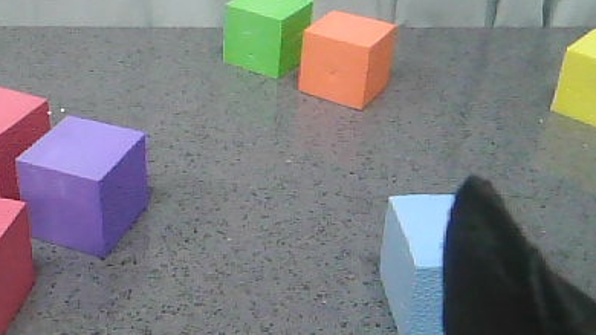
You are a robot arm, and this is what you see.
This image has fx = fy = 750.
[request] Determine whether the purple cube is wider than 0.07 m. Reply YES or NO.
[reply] YES
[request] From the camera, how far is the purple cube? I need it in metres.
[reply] ~0.452 m
